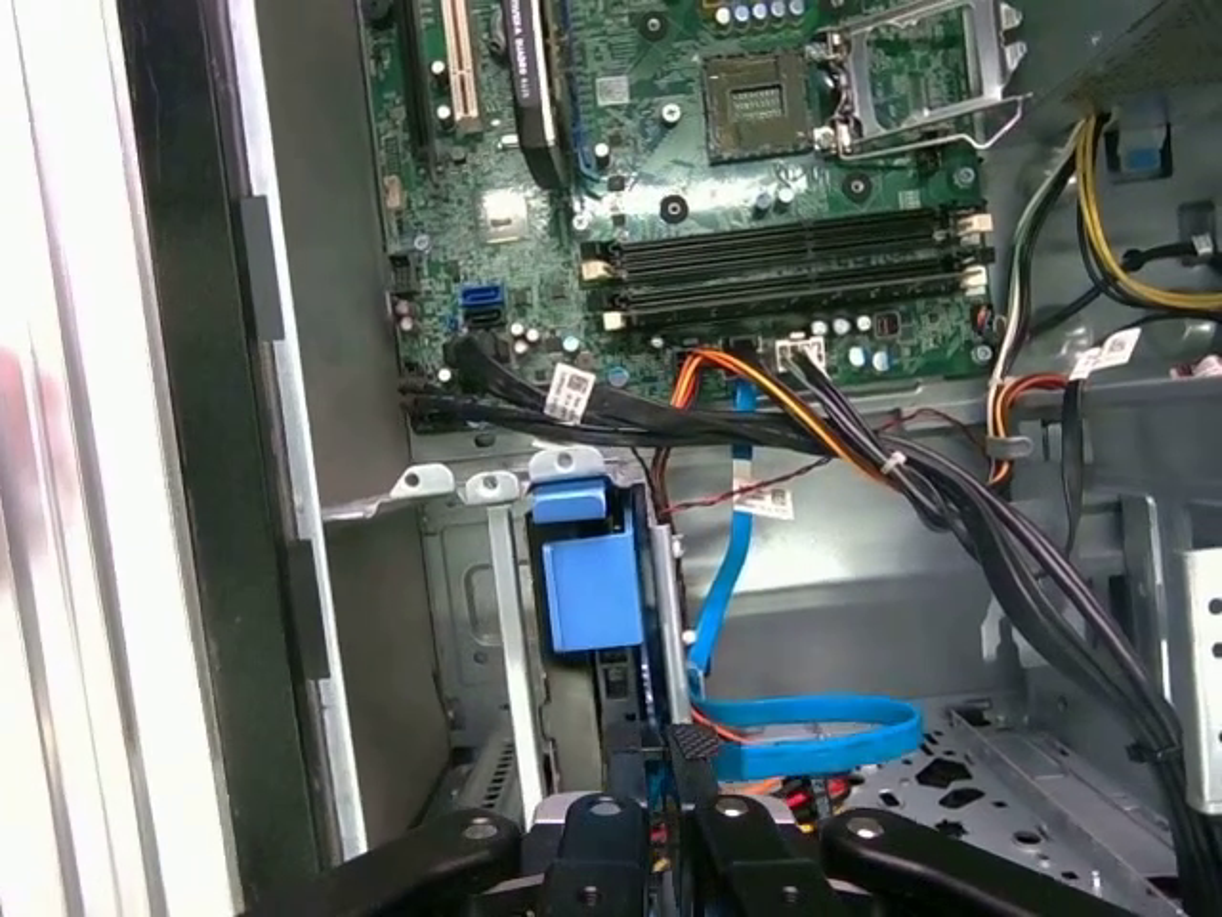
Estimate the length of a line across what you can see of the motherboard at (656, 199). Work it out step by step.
Actual size ≈ 24.6 cm
Endpoints: (382, 199), (982, 199)
Size in the image = 982 - 382 = 600 px
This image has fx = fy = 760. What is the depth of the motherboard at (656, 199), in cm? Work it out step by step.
Depth = focal length · actual size / size in the image = 760 · 24.6 / 600 = 31.2 cm
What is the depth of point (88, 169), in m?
0.162
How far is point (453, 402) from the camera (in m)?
0.268
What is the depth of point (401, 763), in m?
0.264
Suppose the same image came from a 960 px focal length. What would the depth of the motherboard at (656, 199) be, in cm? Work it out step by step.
Depth = focal length · actual size / size in the image = 960 · 24.6 / 600 = 39.4 cm
